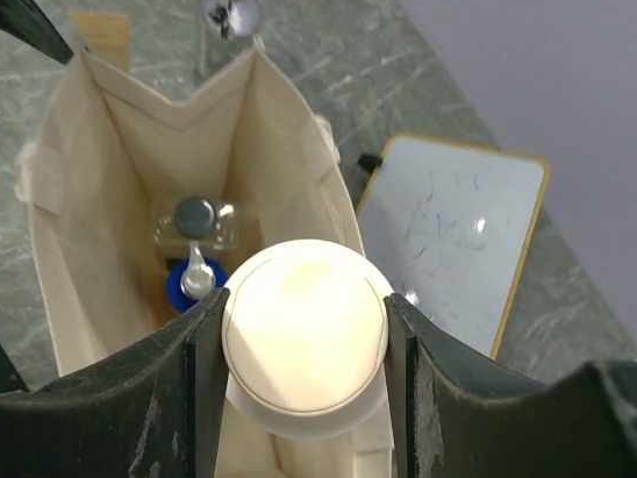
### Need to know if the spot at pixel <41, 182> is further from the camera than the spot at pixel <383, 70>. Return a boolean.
false

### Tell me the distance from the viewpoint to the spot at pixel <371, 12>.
In camera coordinates, the spot at pixel <371, 12> has a depth of 28.1 inches.

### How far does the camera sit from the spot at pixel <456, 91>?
The camera sees the spot at pixel <456, 91> at a depth of 28.4 inches.

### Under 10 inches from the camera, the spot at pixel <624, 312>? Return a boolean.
false

